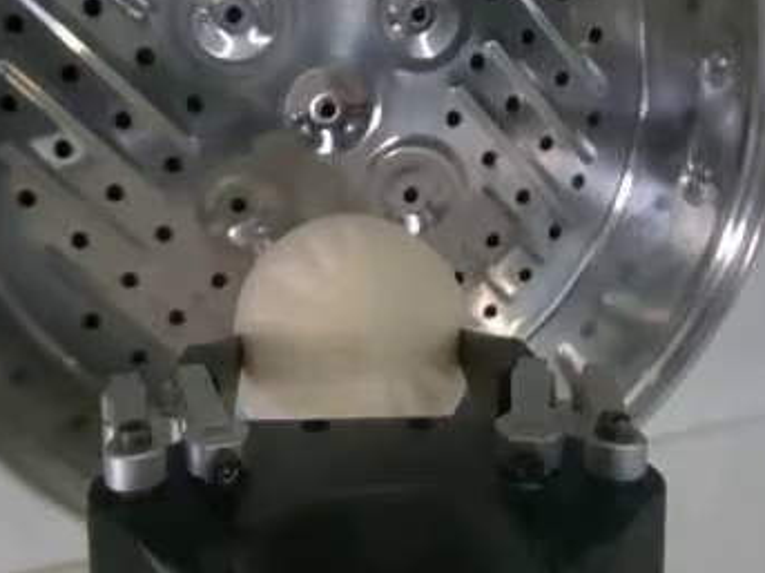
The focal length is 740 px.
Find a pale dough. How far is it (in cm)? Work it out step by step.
Position in the image: (353, 317)
Edges: (237, 316), (467, 316)
Apparent size = 467 - 237 = 230 px
Actual size ≈ 7.3 cm
Depth = focal length × actual size / apparent size = 740 × 7.3 / 230 = 23.5 cm
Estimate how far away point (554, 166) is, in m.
0.310
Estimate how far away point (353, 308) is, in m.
0.226
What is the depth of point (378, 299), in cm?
22.6
